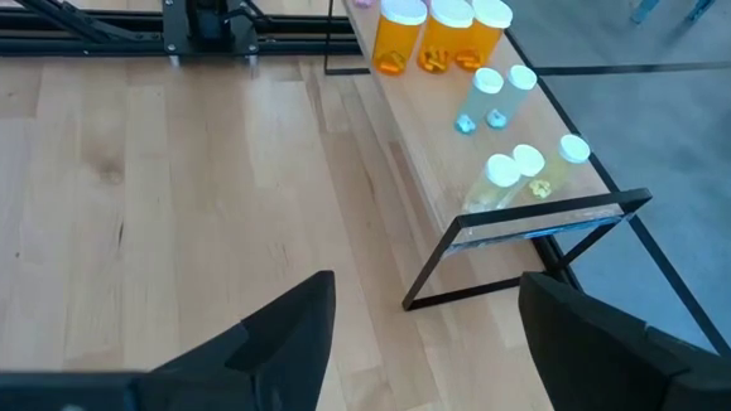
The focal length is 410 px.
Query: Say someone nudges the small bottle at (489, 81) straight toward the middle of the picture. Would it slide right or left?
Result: left
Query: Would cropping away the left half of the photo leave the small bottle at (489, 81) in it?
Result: yes
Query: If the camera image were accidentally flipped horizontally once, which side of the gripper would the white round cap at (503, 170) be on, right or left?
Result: left
